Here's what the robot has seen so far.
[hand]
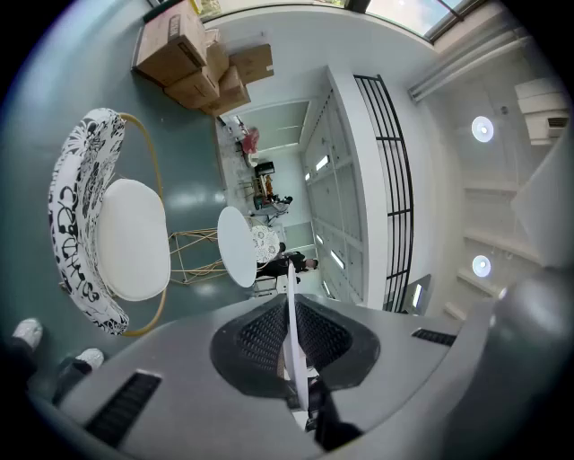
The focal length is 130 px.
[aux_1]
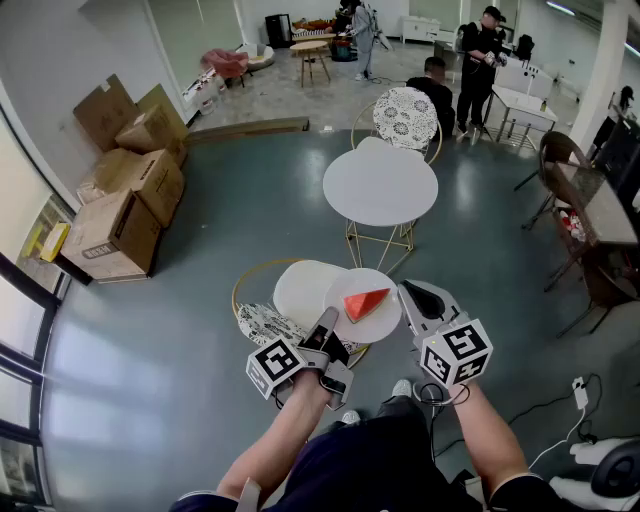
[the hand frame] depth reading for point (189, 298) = 0.92m.
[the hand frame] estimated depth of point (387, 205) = 2.31m.
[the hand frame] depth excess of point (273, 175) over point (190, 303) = 5.59m.
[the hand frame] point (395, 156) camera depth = 2.08m.
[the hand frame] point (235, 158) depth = 3.72m.
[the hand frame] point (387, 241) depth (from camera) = 2.27m.
